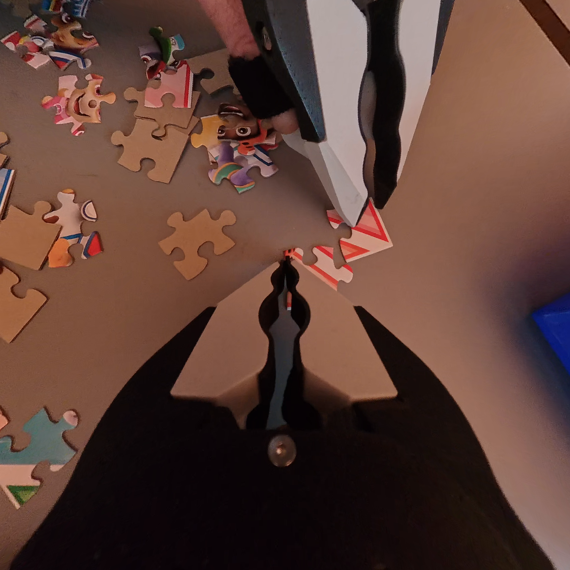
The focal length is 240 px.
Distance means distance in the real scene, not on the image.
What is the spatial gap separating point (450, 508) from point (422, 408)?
0.071 ft

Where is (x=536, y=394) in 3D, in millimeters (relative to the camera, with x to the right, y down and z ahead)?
(151, 66, 144)

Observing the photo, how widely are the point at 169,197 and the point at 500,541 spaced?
7.77 inches

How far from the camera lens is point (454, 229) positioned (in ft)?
0.530

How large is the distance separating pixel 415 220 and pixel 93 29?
0.283 meters

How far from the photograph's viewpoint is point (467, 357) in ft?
0.483

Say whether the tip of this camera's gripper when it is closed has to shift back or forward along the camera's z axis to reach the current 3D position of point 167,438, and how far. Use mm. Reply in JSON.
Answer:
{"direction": "back", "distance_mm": 98}

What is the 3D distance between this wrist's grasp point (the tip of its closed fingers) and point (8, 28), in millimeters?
282

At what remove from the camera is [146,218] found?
6.33 inches

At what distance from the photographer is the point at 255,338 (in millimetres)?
81

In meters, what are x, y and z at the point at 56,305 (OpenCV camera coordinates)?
(-0.143, 0.013, 0.150)

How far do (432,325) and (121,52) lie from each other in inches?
11.76

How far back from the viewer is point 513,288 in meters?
0.155

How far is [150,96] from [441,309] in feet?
0.820

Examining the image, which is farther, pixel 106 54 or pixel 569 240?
pixel 106 54

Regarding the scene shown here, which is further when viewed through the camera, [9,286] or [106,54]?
[106,54]

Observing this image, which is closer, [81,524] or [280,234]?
[81,524]

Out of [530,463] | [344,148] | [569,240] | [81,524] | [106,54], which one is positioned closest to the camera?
[81,524]

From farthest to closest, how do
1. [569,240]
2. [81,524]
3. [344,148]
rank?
[569,240] > [344,148] > [81,524]

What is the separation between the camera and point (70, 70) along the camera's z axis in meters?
0.178

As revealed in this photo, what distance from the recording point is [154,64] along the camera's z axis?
178mm

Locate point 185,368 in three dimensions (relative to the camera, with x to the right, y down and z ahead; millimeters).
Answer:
(-29, 25, 71)

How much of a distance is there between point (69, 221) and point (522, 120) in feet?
1.075

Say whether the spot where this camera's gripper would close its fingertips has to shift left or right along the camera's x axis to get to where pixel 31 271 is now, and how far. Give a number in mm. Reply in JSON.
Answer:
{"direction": "left", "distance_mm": 163}

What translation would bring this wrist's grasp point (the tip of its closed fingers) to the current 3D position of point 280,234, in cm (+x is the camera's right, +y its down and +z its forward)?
(-0.3, -1.9, 0.8)

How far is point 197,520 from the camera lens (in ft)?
0.133

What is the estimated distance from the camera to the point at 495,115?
6.95 inches
